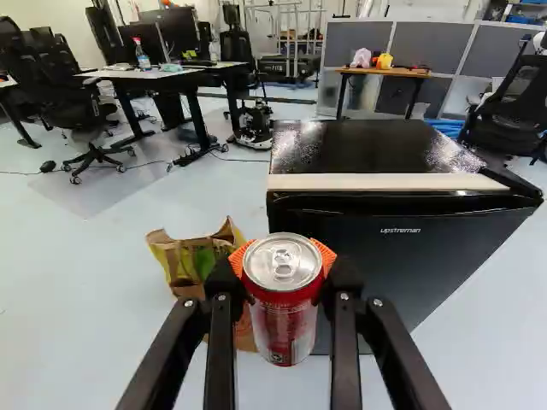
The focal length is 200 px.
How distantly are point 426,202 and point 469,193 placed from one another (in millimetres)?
77

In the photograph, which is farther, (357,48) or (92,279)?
(357,48)

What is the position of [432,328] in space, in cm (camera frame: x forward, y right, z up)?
(92.2, 69.3, -52.6)

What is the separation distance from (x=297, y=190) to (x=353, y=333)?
0.886ft

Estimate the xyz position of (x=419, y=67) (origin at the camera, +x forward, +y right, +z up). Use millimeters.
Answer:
(2494, 1709, 1815)

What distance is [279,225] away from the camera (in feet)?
1.220

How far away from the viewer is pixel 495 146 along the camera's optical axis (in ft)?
4.973

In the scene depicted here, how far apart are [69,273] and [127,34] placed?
205.5 centimetres

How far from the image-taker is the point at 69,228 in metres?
1.416

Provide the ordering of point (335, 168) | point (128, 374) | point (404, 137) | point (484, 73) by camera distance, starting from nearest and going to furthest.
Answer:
point (335, 168), point (404, 137), point (128, 374), point (484, 73)

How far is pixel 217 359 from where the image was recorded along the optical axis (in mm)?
93

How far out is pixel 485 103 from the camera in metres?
1.466

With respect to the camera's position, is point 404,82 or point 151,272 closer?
point 151,272

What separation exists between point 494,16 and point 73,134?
4.617m

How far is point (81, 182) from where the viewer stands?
1.887 meters

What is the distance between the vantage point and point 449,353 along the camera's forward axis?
2.776 ft

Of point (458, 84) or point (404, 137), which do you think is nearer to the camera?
point (404, 137)

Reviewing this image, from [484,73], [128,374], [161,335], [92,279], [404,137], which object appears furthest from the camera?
[484,73]

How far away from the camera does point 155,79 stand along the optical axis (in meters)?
1.376

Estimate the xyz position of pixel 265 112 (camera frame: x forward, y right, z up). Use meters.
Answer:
(2.309, -0.184, 1.150)

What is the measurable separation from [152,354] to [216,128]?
127.70 inches

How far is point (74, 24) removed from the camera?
4018 mm

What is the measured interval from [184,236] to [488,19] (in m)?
3.985
